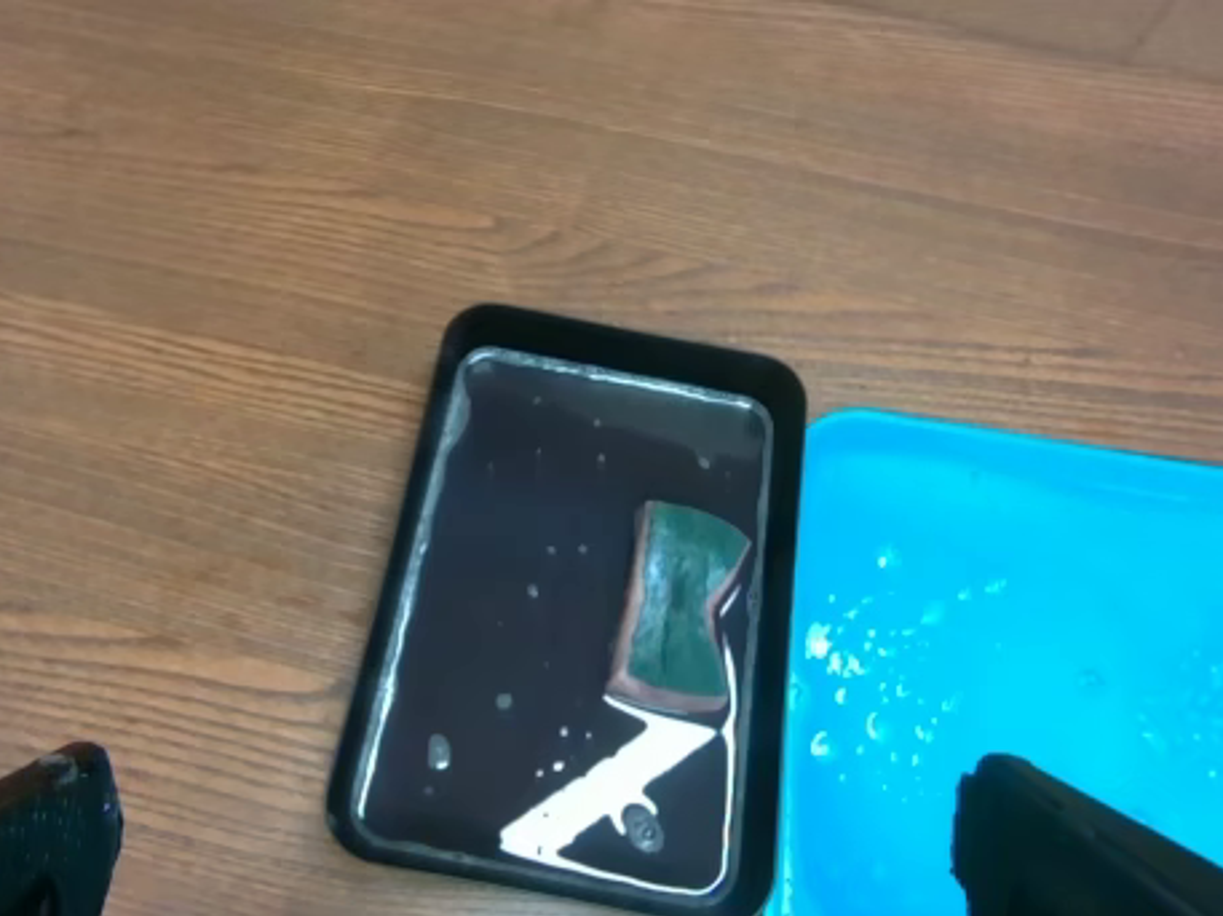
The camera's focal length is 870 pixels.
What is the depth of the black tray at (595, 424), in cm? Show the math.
Real size ≈ 26.7 cm
Opposite edges: (539, 889), (646, 337)
Size in pixels = √((646 - 539)² + (889 - 337)²) = 562 px
Depth = focal length × real size / size in pixels = 870 × 26.7 / 562 = 41.3 cm
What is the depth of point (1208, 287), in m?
0.535
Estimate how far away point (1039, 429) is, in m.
0.486
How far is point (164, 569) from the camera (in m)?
0.422
